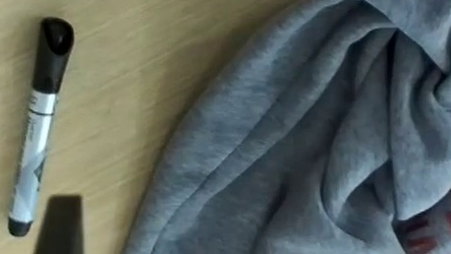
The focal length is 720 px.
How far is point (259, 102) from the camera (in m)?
0.425
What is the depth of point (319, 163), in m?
0.436
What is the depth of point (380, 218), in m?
0.445
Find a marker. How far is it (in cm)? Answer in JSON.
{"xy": [57, 31], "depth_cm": 40.3}
